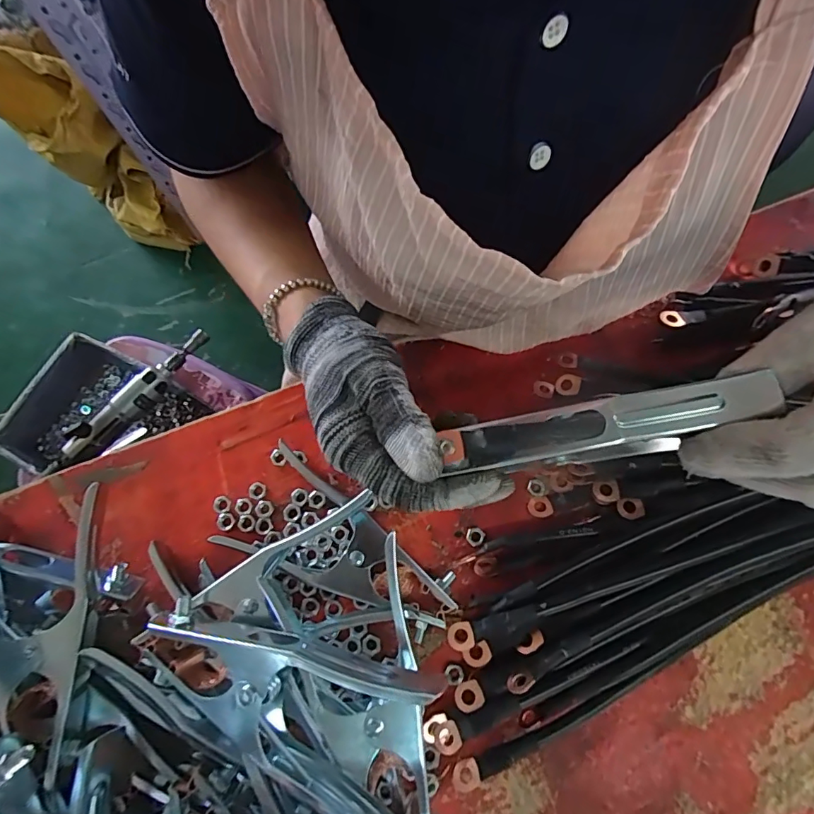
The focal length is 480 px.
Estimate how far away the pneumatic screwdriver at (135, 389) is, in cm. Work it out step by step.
Edge pixels: (60, 457), (209, 339)
Actual span across the line of sight ≈ 24.4 cm
Span in pixels = √((209 − 60)² + (457 − 339)²) = 190 px
Depth = focal length × actual span / span in pixels = 480 × 24.4 / 190 = 61.6 cm
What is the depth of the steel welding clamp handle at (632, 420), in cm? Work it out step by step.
Edge pixels: (444, 457), (785, 399)
Actual span across the line of sight ≈ 15.9 cm
Span in pixels = √((785 − 444)² + (457 − 399)²) = 346 px
Depth = focal length × actual span / span in pixels = 480 × 15.9 / 346 = 22.1 cm
